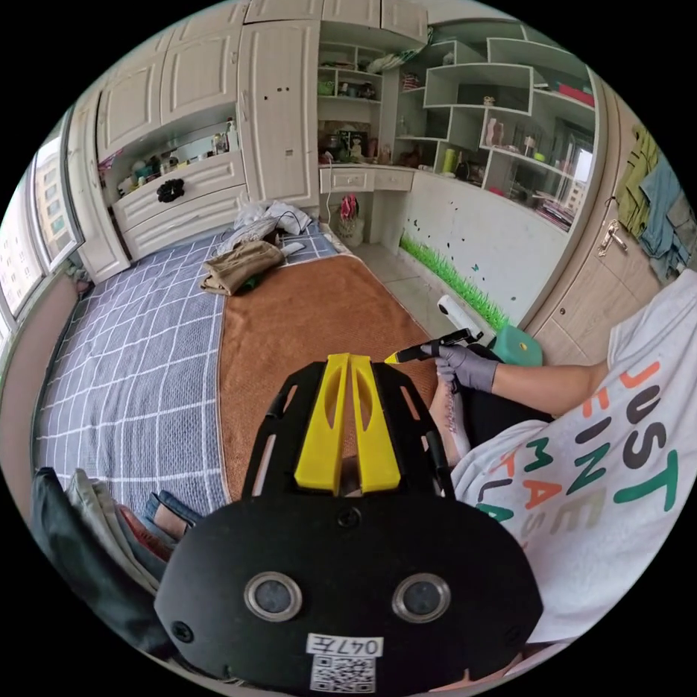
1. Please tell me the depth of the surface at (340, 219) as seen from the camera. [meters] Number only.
2.381
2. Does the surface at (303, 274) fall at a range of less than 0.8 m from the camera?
no
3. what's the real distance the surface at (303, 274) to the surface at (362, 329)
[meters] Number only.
0.635
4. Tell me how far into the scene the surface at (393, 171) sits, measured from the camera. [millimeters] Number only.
2182
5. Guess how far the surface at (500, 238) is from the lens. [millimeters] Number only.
1595
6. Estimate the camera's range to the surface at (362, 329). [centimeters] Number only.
97.1
